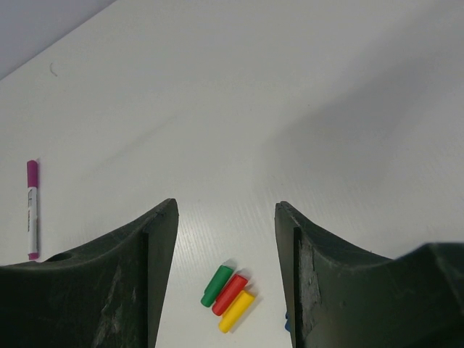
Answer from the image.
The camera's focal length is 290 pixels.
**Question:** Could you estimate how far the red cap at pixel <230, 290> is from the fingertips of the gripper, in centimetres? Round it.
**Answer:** 14 cm

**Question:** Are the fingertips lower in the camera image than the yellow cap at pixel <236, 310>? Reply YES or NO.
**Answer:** NO

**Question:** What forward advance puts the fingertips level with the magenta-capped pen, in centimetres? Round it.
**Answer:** 12 cm

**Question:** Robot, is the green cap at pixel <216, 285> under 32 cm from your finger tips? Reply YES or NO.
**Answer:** YES

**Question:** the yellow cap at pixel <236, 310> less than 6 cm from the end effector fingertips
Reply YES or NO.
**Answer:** NO

